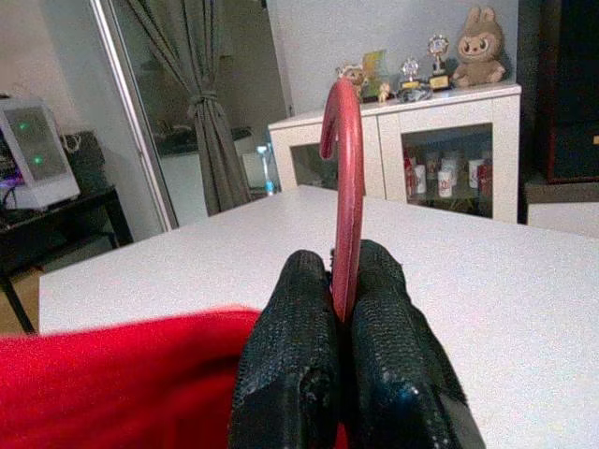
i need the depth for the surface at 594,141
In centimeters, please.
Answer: 94.0 cm
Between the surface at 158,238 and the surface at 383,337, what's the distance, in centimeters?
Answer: 95.2 cm
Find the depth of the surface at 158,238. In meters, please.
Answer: 0.938 m
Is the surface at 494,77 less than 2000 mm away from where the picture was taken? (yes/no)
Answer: Yes
